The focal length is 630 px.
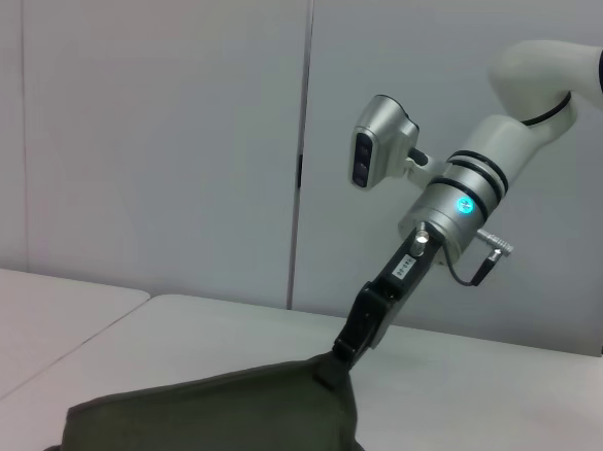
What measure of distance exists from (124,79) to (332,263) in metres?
0.349

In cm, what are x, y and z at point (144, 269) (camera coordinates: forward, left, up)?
(84.7, 21.0, -5.9)

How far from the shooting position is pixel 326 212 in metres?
0.772

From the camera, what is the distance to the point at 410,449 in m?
0.509

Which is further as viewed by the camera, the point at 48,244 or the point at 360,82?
the point at 48,244

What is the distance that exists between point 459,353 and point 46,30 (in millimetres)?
640

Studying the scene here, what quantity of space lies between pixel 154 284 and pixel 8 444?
1.248 ft

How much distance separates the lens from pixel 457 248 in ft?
1.572

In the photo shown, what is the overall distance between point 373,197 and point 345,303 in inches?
5.56

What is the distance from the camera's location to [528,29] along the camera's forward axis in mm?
680

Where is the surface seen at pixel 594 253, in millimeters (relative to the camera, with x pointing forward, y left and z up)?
(717, -332, -32)

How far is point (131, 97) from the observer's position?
0.798 meters

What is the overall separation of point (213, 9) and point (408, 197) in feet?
1.055

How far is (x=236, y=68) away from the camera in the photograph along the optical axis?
0.760m

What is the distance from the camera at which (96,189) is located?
838 mm

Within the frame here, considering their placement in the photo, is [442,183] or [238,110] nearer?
[442,183]

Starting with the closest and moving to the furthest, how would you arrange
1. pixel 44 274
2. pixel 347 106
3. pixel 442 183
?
pixel 442 183
pixel 347 106
pixel 44 274

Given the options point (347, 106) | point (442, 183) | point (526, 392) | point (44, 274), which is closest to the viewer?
point (442, 183)

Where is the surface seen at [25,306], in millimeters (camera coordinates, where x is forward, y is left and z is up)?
(756, 328, -96)

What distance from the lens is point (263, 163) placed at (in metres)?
0.778

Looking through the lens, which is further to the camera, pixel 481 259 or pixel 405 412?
pixel 481 259

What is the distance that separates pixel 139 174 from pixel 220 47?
0.640 ft

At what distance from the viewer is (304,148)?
761 mm
